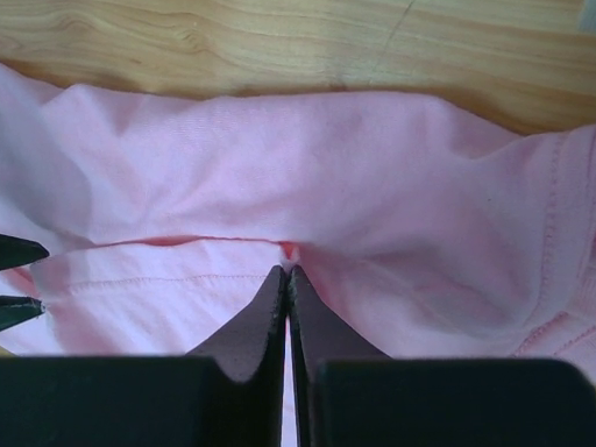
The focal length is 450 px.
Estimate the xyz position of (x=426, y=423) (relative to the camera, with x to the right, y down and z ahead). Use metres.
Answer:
(0.009, 0.014, 0.032)

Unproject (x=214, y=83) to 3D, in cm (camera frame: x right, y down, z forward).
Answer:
(-2.8, -4.8, 15.2)

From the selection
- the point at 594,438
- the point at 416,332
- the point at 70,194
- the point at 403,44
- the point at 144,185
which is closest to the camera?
the point at 594,438

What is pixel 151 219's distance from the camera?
18.9cm

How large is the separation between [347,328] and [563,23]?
8.2 cm

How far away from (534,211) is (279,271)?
0.070 metres

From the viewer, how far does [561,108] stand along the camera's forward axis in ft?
0.349

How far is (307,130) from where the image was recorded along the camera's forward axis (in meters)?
0.133

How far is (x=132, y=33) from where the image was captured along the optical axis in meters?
0.159

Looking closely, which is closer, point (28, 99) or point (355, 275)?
point (355, 275)

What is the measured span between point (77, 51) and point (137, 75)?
0.108 feet

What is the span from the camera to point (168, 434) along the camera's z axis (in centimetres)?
3.1

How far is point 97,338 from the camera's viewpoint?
24.4 cm

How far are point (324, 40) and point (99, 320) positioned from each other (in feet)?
0.619

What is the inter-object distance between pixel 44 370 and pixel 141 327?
0.202m

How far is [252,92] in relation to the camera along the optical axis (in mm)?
146

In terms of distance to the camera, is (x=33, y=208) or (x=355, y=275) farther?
(x=33, y=208)

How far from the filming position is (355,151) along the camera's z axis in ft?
0.428

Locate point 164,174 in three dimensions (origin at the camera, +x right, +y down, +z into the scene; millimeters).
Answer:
(-51, -19, 171)

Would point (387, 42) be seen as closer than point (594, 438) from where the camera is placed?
No

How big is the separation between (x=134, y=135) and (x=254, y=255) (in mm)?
63

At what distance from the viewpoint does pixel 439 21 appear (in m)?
0.111

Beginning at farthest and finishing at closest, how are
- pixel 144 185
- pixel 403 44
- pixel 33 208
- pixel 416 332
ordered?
pixel 33 208 > pixel 144 185 > pixel 416 332 > pixel 403 44
